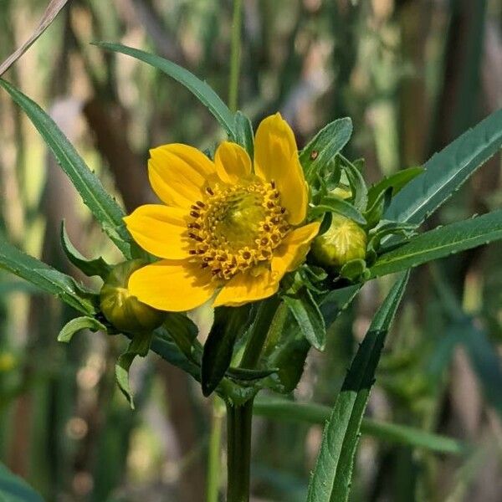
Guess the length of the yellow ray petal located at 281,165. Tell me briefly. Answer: 1.5 cm, roughly.
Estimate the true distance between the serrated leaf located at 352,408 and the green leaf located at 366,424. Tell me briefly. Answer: Close to 5.7 cm.
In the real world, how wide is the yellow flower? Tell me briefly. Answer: It measures about 3.2 cm.
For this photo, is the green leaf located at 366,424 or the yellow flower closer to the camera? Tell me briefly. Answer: The yellow flower is closer to the camera.
